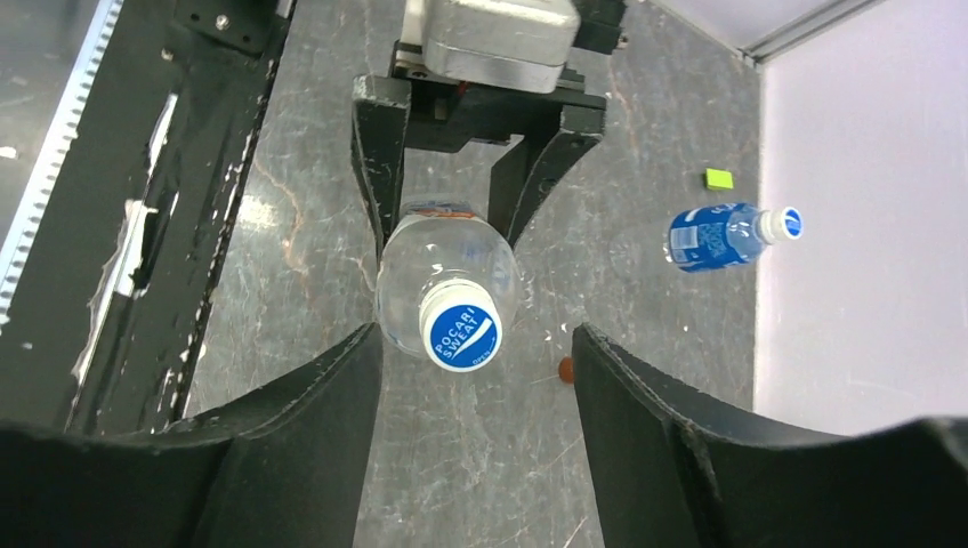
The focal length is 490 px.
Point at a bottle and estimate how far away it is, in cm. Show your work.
Pixel: (449, 279)
Opposite edges: (418, 355), (477, 216)
Apparent size = √((477 − 418)² + (355 − 216)²) = 151 px
Actual size ≈ 6.9 cm
Distance = focal length × actual size ÷ apparent size = 490 × 6.9 ÷ 151 = 22.4 cm
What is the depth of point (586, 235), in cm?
59.0
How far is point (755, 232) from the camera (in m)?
0.45
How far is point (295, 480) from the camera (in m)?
0.08
